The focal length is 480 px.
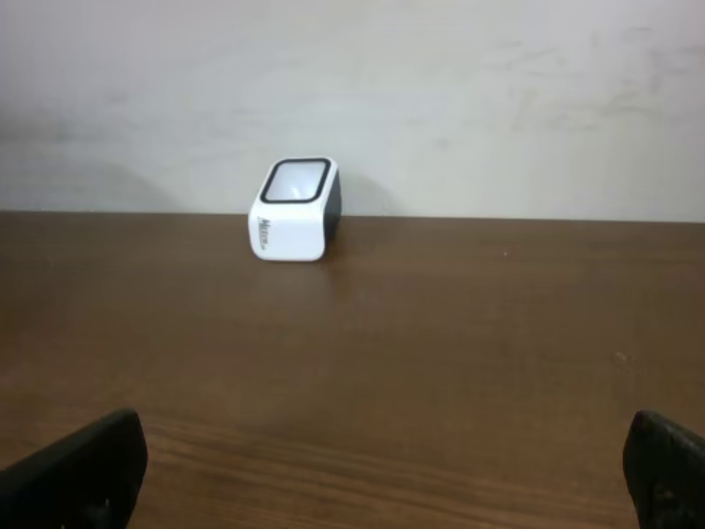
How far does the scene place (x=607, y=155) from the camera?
535mm

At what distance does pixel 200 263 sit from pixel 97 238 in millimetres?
211

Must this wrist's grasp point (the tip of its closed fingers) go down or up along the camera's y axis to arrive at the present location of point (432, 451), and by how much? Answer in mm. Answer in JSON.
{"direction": "down", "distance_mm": 85}

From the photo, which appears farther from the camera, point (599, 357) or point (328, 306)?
point (328, 306)

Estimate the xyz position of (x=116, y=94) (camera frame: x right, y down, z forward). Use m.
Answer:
(-0.329, -0.238, 0.681)

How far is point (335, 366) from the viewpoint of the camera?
388 mm

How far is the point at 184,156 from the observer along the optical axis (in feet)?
2.290

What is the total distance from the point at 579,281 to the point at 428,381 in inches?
8.14

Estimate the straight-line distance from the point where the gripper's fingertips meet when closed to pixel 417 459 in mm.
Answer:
224

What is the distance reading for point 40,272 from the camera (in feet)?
2.004

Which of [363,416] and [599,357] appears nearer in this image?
[363,416]

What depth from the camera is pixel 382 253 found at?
0.556 metres

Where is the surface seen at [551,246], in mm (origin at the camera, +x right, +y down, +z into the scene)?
(225, -21, 526)

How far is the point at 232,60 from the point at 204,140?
12.0 cm

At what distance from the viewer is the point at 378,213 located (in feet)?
2.149

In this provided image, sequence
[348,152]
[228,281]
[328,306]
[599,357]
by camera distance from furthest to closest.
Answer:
[348,152]
[228,281]
[328,306]
[599,357]

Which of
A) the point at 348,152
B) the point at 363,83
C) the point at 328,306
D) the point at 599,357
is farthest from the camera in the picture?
the point at 348,152

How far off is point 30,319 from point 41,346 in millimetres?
66

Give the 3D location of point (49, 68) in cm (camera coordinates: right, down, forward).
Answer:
(-42.8, -27.7, 69.0)

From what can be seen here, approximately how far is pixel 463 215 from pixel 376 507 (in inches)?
16.77

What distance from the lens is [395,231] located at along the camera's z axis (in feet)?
1.987

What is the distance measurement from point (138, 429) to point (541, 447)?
0.874 feet

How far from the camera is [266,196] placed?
56.9 centimetres

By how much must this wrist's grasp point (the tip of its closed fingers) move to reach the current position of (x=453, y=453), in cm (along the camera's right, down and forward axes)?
(5.9, 8.5, 20.4)

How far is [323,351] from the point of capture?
40.6 cm

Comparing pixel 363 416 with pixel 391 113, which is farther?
pixel 391 113

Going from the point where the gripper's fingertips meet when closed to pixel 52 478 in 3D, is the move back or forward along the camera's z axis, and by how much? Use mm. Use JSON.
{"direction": "back", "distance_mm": 22}
